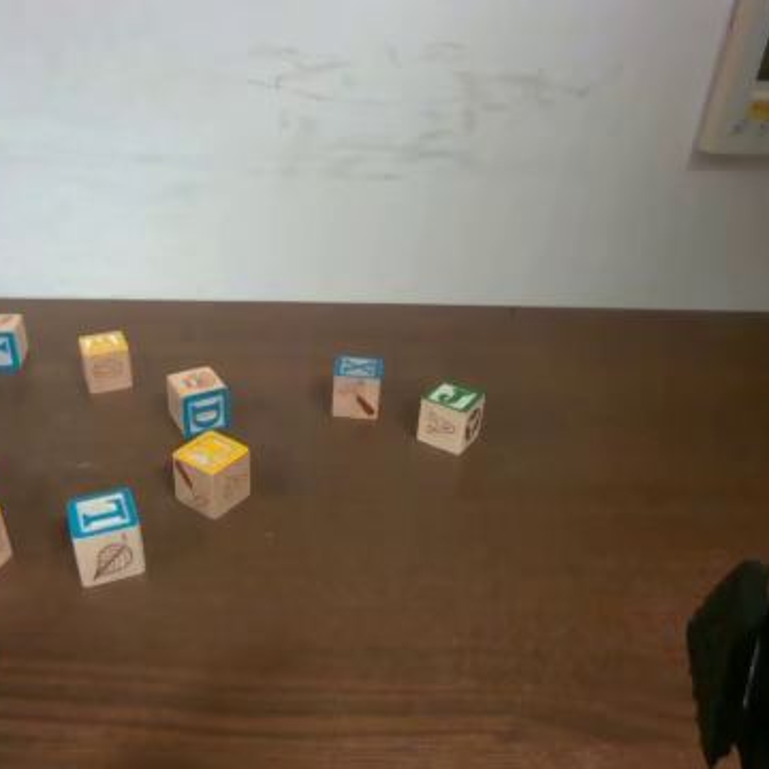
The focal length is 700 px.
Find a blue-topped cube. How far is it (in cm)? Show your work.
Pixel: (105, 535)
Endpoints: (97, 494), (116, 580)
Apparent size = sqrt((116 - 97)^2 + (580 - 494)^2) = 88 px
True size: about 4.1 cm
Depth = focal length * true size / apparent size = 700 * 4.1 / 88 = 32.6 cm
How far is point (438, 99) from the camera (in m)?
0.548
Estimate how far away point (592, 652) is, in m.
0.298
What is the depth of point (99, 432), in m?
0.436
